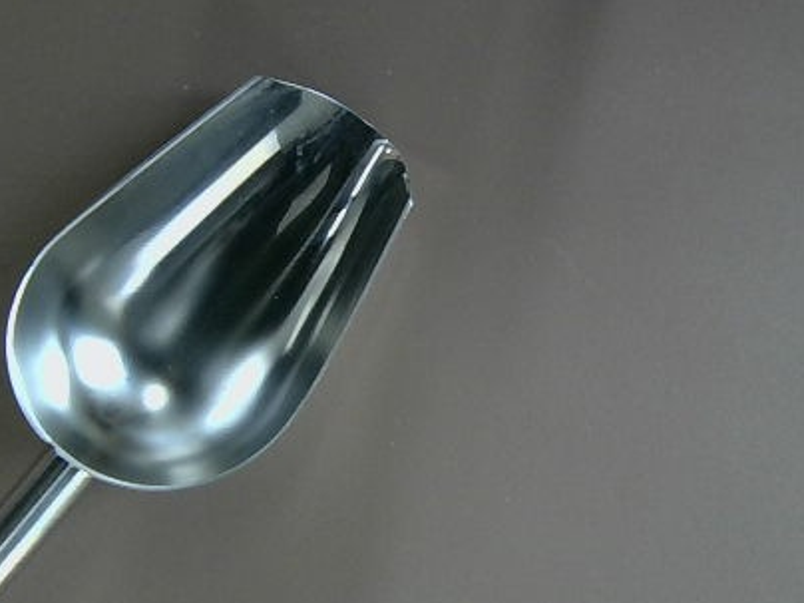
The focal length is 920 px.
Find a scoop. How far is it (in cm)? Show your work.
Pixel: (178, 323)
Endpoints: (20, 287), (188, 486)
Span in the image = √((188 − 20)² + (486 − 287)²) = 260 px
Actual span ≈ 8.3 cm
Distance from the camera = focal length × actual span ÷ span in the image = 920 × 8.3 ÷ 260 = 29.4 cm
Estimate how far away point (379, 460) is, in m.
0.334
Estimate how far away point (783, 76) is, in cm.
32.7
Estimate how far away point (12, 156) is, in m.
0.336
